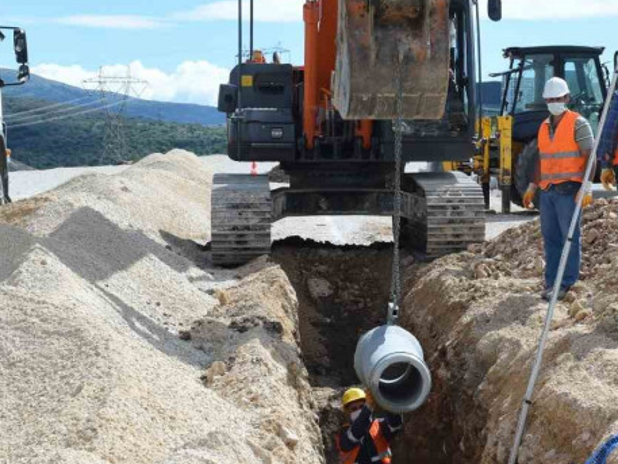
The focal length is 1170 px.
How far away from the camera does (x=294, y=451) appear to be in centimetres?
617

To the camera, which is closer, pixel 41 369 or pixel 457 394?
pixel 41 369

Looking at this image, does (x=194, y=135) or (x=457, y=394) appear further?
(x=194, y=135)

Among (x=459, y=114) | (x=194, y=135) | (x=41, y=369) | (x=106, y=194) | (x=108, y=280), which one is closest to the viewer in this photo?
(x=41, y=369)

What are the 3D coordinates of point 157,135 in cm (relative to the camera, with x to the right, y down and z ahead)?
(-956, -610, 7515)

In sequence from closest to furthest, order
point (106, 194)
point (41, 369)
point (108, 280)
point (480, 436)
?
point (41, 369) < point (480, 436) < point (108, 280) < point (106, 194)

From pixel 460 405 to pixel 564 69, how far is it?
34.3 feet

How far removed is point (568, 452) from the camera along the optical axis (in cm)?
569

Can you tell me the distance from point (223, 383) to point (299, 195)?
539cm

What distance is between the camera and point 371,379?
7312 millimetres

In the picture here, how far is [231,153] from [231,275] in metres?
1.47

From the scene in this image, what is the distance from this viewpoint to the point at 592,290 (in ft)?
26.7

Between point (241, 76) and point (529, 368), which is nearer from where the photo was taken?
point (529, 368)

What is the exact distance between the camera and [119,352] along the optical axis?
6.33m

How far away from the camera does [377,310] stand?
37.6 ft

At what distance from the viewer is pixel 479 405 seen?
7374 mm

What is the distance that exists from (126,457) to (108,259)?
4893 mm

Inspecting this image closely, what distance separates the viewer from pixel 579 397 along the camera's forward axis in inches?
229

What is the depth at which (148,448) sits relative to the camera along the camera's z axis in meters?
5.23

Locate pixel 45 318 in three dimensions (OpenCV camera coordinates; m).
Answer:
(-1.45, 0.48, 6.64)

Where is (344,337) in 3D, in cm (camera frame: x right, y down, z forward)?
(33, 98, 1085)

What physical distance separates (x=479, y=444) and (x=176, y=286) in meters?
3.35

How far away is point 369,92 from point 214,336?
6.64ft
